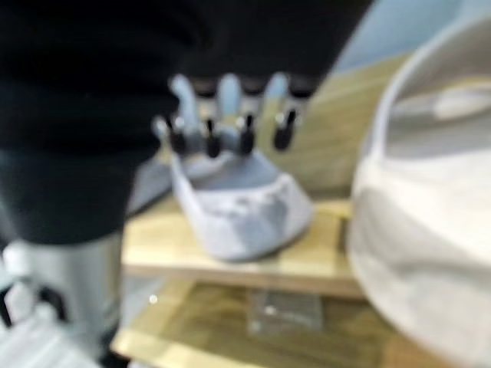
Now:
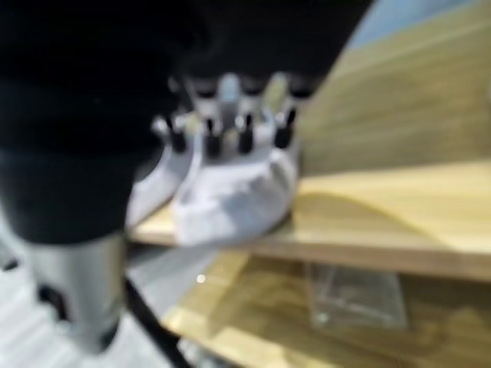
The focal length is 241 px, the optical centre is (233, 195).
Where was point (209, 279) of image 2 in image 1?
[161, 299]
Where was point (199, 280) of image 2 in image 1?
[151, 300]
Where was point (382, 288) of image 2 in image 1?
[305, 295]
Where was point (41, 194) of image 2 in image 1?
on the gripper
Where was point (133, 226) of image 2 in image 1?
hidden
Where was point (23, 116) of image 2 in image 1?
on the gripper
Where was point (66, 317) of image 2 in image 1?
on the gripper
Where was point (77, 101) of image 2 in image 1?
on the gripper
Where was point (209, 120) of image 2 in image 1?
on the gripper
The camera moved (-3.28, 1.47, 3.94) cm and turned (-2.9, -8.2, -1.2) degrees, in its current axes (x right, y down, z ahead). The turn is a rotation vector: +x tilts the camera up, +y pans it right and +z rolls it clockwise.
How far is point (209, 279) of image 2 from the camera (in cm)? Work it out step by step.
In image 1: (161, 299)
Lens distortion: small
Corrected for the turn = (161, 299) rotated by (2.9, 8.2, 1.2) degrees = (196, 281)
Disparity in x = 196 - 209 = -13 px
Pixels from centre = 196 - 233 = -37 px
Depth = (focal length * move right - pixels from centre * move ahead) / disparity = (241 * (-3.28) - (-37) * 3.94) / (-13) = (-790.48 - (-145.78)) / (-13) = -644.7 / (-13) = 49.6 cm
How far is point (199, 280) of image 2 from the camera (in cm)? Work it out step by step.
In image 1: (151, 300)
Lens distortion: small
Corrected for the turn = (151, 300) rotated by (2.9, 8.2, 1.2) degrees = (187, 281)
Disparity in x = 187 - 199 = -12 px
Pixels from centre = 187 - 233 = -46 px
Depth = (focal length * move right - pixels from centre * move ahead) / disparity = (241 * (-3.28) - (-46) * 3.94) / (-12) = (-790.48 - (-181.24)) / (-12) = -609.24 / (-12) = 50.8 cm
